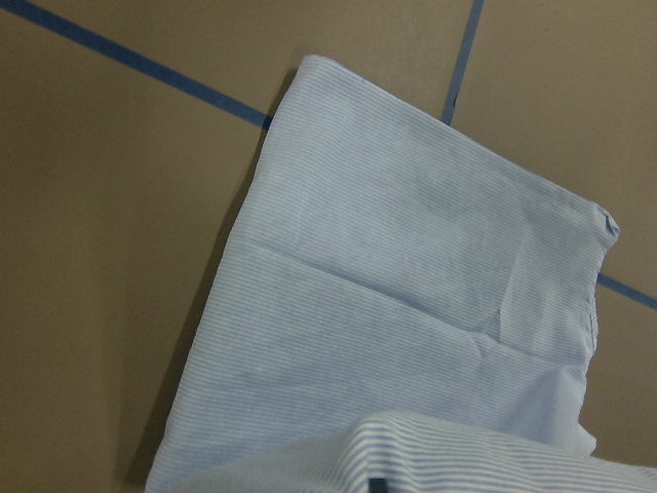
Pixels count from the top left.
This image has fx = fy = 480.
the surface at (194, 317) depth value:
0.297 m
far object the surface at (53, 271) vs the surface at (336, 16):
the surface at (336, 16)
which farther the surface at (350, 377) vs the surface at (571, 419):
the surface at (571, 419)
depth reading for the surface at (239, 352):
0.294 m
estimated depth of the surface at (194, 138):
0.301 m
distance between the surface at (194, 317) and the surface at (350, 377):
0.113 m
